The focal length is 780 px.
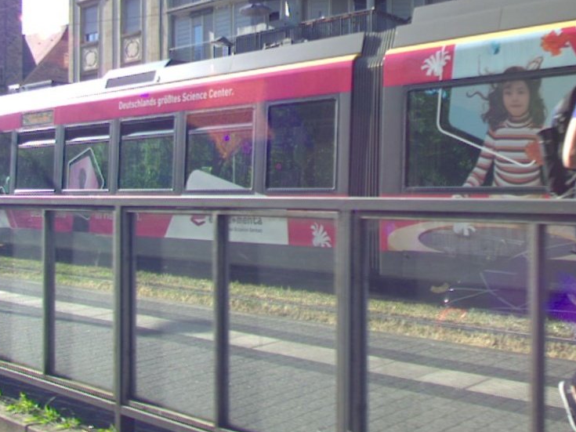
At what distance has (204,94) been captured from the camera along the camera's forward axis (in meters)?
11.7

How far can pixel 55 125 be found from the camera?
14.6 metres

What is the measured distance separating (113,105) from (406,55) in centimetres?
600

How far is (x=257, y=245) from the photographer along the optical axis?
10.9m

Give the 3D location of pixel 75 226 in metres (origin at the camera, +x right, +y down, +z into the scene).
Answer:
(-3.78, 0.18, 14.09)

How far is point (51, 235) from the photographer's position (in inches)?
577

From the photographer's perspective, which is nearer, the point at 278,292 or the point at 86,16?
the point at 278,292

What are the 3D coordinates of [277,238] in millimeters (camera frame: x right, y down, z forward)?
(-148, 289, 10601)

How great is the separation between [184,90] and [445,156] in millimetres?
4898

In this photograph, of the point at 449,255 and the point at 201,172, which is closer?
the point at 449,255

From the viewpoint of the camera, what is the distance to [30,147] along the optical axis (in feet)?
50.5

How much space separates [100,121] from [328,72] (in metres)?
5.21

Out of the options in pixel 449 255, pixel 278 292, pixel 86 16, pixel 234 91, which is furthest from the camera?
pixel 86 16

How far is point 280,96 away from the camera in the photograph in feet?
34.7

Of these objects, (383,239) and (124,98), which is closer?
(383,239)

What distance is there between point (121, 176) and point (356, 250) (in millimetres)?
5137

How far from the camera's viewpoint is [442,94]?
28.8ft

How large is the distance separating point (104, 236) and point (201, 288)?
352cm

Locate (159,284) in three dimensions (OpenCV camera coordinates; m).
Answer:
(-1.82, 0.93, 11.24)

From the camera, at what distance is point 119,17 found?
40140mm

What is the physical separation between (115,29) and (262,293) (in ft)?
109

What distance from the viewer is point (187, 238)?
39.2 feet

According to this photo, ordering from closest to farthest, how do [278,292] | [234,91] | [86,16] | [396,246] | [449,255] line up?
[449,255], [396,246], [278,292], [234,91], [86,16]
